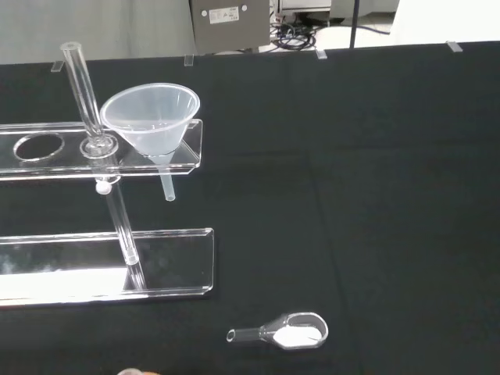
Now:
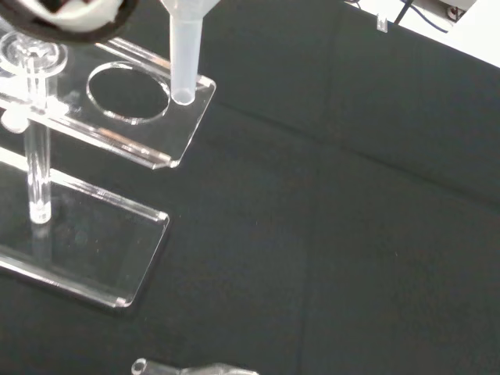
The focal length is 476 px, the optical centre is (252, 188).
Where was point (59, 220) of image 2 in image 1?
[145, 258]
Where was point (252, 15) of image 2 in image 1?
[221, 82]
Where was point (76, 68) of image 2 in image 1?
[123, 143]
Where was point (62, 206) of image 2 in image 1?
[143, 250]
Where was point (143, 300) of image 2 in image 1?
[218, 285]
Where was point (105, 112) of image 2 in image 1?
[147, 157]
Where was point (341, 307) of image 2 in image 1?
[358, 243]
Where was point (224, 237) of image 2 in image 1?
[258, 229]
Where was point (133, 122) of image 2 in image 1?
[165, 158]
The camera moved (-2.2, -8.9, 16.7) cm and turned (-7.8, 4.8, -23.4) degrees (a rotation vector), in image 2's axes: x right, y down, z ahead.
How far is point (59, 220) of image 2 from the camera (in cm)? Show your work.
In image 1: (145, 258)
Lens distortion: small
Corrected for the turn = (145, 258) rotated by (7.8, -4.8, 23.4) degrees = (97, 138)
Parallax in y = 138 - 220 = -82 px
Pixels from centre = 138 - 188 = -50 px
Depth = (focal length · move down - pixels from centre · move ahead) / parallax = (476 · (-8.9) - (-50) · 16.7) / (-82) = (-4236.4 - (-835)) / (-82) = -3401.4 / (-82) = 41.5 cm
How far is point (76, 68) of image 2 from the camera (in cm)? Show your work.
In image 1: (123, 143)
Lens distortion: small
Corrected for the turn = (123, 143) rotated by (7.8, -4.8, 23.4) degrees = (119, 17)
Parallax in y = 17 - 68 = -51 px
Pixels from centre = 17 - 188 = -171 px
Depth = (focal length · move down - pixels from centre · move ahead) / parallax = (476 · (-8.9) - (-171) · 16.7) / (-51) = (-4236.4 - (-2855.7)) / (-51) = -1380.7 / (-51) = 27.1 cm
